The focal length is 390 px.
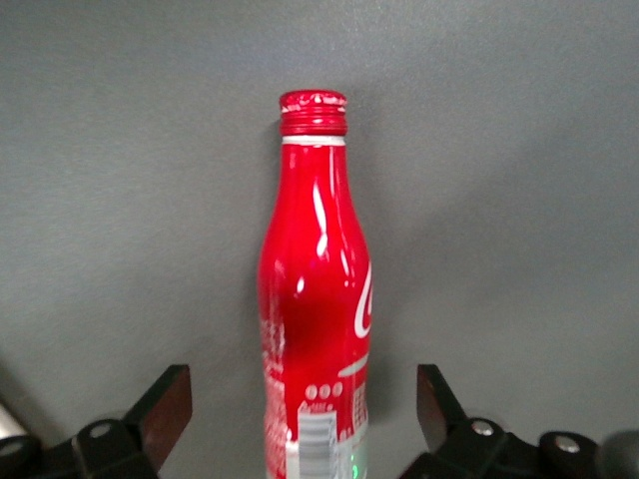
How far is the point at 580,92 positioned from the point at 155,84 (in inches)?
8.24

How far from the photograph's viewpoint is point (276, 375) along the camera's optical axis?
0.526 ft

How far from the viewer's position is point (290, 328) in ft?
0.495

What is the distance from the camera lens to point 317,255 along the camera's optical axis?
5.80 inches

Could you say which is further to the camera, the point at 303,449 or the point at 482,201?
the point at 482,201

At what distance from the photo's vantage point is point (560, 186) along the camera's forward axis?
0.669ft

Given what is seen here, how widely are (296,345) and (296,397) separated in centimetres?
2.4

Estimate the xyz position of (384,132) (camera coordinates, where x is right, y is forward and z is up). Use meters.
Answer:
(0.030, 0.190, 0.053)

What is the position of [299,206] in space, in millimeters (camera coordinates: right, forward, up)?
(-10, 150, 13)

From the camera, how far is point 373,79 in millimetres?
184

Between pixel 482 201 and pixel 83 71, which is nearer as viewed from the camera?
pixel 83 71

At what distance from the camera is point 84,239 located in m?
0.187

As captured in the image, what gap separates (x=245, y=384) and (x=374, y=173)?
0.441ft

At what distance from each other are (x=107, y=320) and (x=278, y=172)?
11.7 cm

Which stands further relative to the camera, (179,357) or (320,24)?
(179,357)

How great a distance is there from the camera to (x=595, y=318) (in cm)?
22.3

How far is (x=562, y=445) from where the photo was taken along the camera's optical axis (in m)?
0.087
